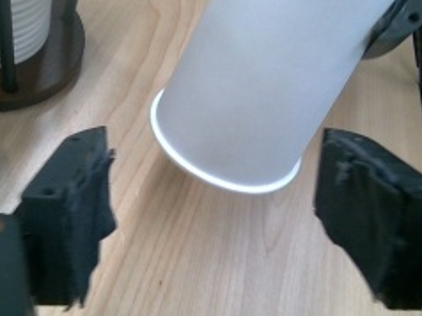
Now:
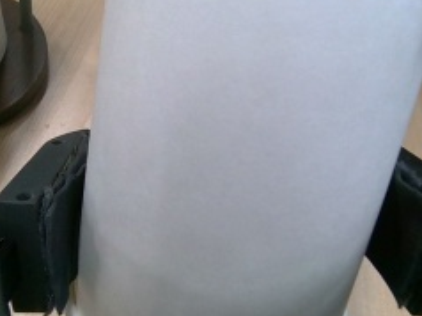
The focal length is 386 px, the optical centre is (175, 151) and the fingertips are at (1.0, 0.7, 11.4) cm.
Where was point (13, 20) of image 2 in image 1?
[57, 10]
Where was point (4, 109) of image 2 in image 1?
[40, 90]
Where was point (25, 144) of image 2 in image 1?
[56, 126]
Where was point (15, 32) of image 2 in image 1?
[56, 21]
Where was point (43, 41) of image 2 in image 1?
[82, 33]
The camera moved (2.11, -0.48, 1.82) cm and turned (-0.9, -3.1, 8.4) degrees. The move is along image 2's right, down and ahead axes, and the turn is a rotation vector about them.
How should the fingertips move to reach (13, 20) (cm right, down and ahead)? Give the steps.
Same point in image 1: (57, 10)
Lens distortion: small
Without the rotation = (57, 10) rotated by (0.9, 3.1, -8.4) degrees = (59, 23)
Parallax in x = 59 − 13 = 46 px
Pixels from centre = 59 − 175 = -116 px
Depth = (focal length × move right − pixels from centre × move ahead) / parallax = (386 × 2.11 − (-116) × 1.82) / 46 = (814.46 − (-211.12)) / 46 = 1025.58 / 46 = 22.3 cm
Right of the camera = (x − centre x) × depth / focal length = (13 − 175) × 22.3 / 386 = -9.4 cm
Down from the camera = (y − centre y) × depth / focal length = (20 − 151) × 22.3 / 386 = -7.6 cm
From the fingertips = (right, down, depth) − fingertips = (-9.4, -7.6, 22.3) − (1.0, 0.7, 11.4) = (-10.4, -8.3, 10.9) cm
If I closed now, would that point be between the fingertips? no
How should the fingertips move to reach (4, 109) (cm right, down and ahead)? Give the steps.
Same point in image 1: (40, 90)
Lens distortion: small
Without the rotation = (40, 90) rotated by (0.9, 3.1, -8.4) degrees = (55, 104)
Parallax in x = 55 − 4 = 51 px
Pixels from centre = 55 − 175 = -120 px
Depth = (focal length × move right − pixels from centre × move ahead) / parallax = (386 × 2.11 − (-120) × 1.82) / 51 = (814.46 − (-218.4)) / 51 = 1032.86 / 51 = 20.3 cm
Right of the camera = (x − centre x) × depth / focal length = (4 − 175) × 20.3 / 386 = -9.0 cm
Down from the camera = (y − centre y) × depth / focal length = (109 − 151) × 20.3 / 386 = -2.2 cm
From the fingertips = (right, down, depth) − fingertips = (-9.0, -2.2, 20.3) − (1.0, 0.7, 11.4) = (-10.0, -2.9, 8.9) cm
If I closed now, would that point be between the fingertips? no
